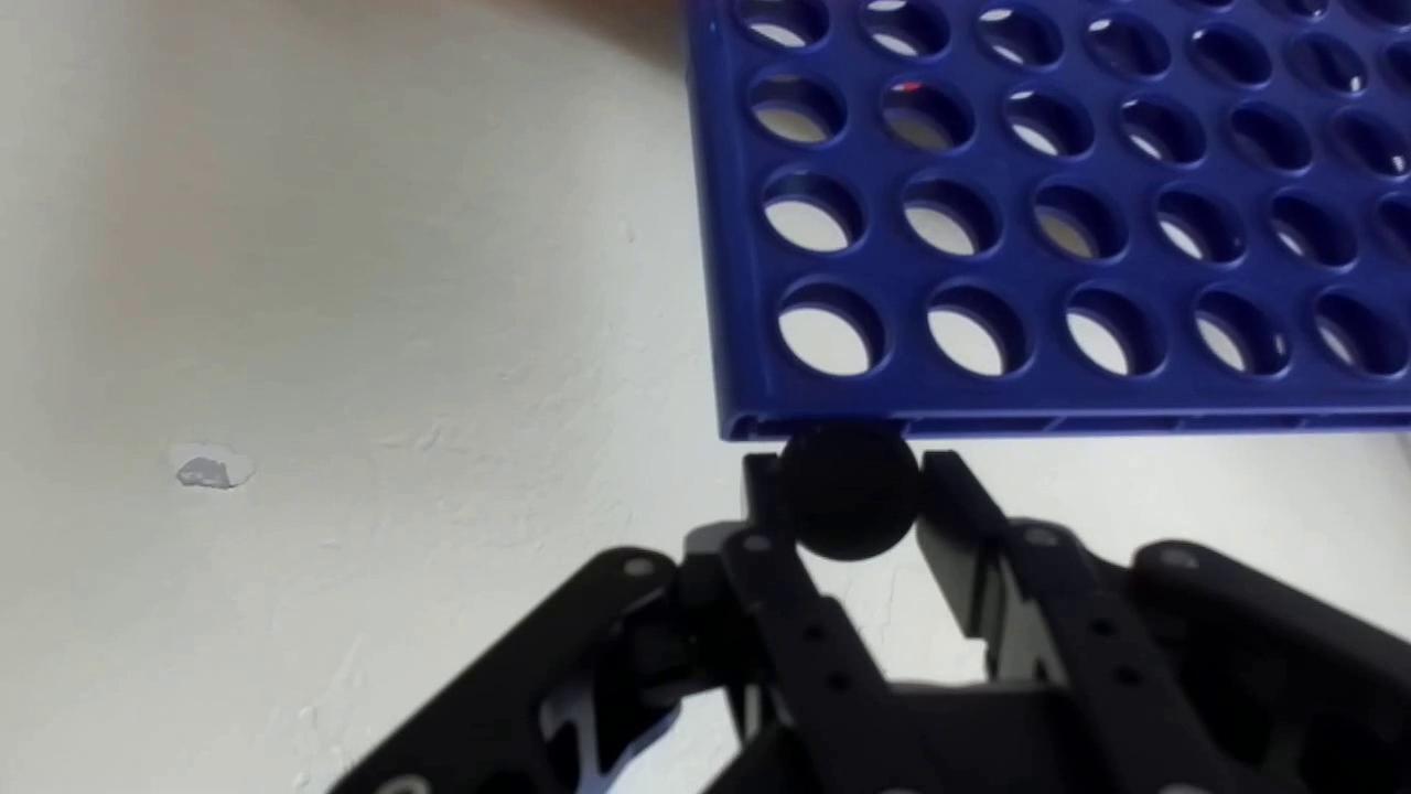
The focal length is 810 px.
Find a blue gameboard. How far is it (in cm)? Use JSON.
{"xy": [1016, 226], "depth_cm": 18.9}
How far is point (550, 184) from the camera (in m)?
0.336
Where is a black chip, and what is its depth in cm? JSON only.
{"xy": [850, 507], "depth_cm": 15.8}
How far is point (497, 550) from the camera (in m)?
0.276
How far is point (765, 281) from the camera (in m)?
0.169
